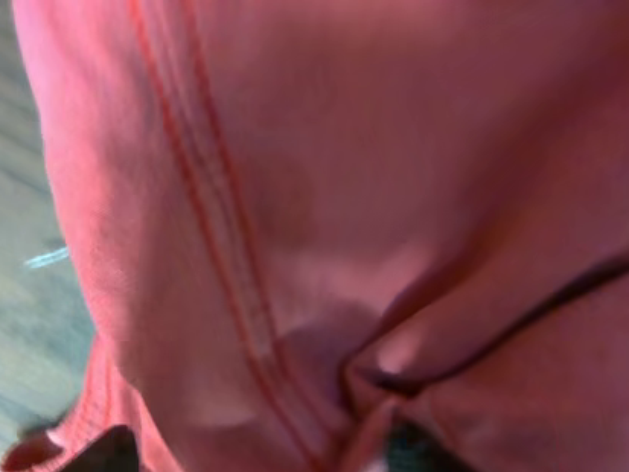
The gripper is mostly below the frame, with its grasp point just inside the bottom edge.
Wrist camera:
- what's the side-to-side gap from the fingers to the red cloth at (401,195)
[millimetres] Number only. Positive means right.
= +26
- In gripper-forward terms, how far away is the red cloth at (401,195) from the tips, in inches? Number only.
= 0.7
